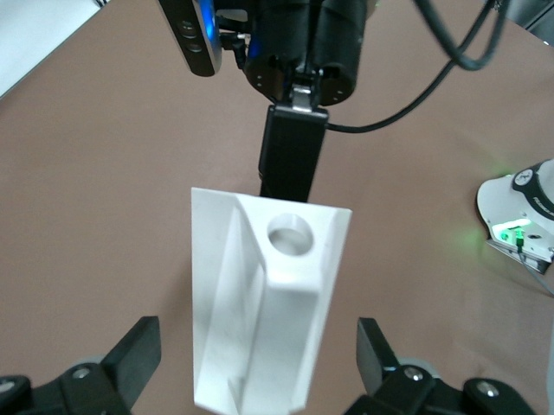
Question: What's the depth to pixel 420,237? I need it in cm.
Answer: approx. 71.4 cm

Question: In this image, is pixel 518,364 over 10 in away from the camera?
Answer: yep

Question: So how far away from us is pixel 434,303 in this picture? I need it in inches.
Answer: approx. 26.6 in

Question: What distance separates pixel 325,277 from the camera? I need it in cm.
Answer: approx. 16.9 cm

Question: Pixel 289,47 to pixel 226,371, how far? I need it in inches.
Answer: approx. 8.2 in

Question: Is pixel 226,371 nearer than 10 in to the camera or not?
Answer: yep

